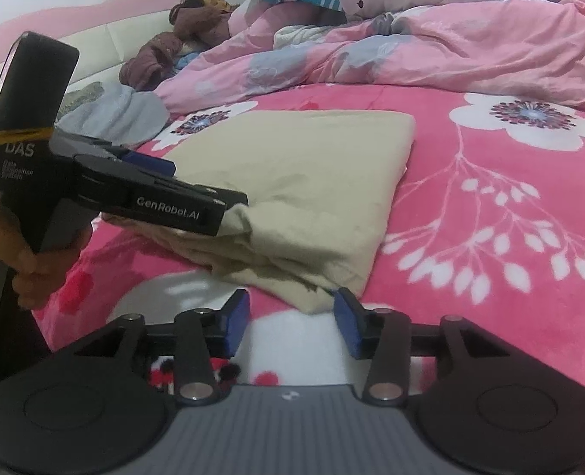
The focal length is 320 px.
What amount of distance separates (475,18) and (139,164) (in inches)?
25.55

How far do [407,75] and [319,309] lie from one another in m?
0.519

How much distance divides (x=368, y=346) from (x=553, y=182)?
0.238m

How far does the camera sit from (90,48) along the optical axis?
883 millimetres

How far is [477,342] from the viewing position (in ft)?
0.249

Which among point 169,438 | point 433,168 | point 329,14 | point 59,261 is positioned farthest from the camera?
point 329,14

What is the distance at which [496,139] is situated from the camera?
293 mm

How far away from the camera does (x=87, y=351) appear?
67 millimetres

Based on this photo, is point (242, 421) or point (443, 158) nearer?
point (242, 421)

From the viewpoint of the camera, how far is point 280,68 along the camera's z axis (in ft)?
2.258

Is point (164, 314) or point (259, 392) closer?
point (259, 392)

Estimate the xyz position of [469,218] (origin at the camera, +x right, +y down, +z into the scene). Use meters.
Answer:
(0.120, -0.012, 0.195)

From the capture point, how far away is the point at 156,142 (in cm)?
59.9

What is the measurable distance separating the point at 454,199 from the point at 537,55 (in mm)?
421

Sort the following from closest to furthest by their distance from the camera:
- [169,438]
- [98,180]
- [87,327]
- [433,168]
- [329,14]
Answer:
1. [169,438]
2. [98,180]
3. [87,327]
4. [433,168]
5. [329,14]

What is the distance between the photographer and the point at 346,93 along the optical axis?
1.884 ft

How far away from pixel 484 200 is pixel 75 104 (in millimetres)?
954

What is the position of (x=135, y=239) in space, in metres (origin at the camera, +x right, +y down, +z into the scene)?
(-0.144, 0.003, 0.272)

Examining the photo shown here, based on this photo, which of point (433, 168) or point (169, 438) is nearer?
point (169, 438)

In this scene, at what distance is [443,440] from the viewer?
1.63 inches

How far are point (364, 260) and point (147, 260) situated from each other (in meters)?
0.171

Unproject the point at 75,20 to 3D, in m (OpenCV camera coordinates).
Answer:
(-0.840, -0.825, 0.807)

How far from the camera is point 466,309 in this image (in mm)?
140
